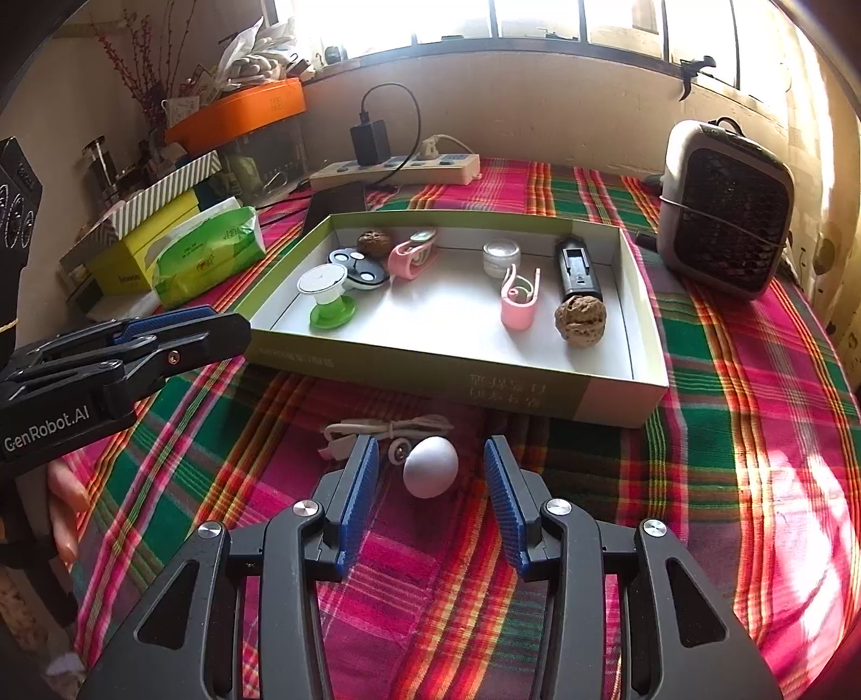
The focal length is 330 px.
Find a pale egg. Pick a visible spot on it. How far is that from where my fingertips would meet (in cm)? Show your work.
Where the fingertips would meet: at (431, 452), depth ≈ 12.9 cm
Pale egg: at (431, 462), depth ≈ 12.1 cm
Ahead = object depth − fingertip depth = 12.1 − 12.9 = -0.8 cm
Right of the fingertips ≈ 0.0 cm
Down from the fingertips ≈ 0.2 cm
Distance = √(ahead² + right² + down²) = √((-0.8)² + 0.0² + 0.2²) = 0.8 cm
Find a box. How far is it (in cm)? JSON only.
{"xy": [431, 334], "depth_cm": 19.7}
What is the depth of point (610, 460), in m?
0.130
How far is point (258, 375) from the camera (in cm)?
19.4
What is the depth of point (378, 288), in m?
0.234
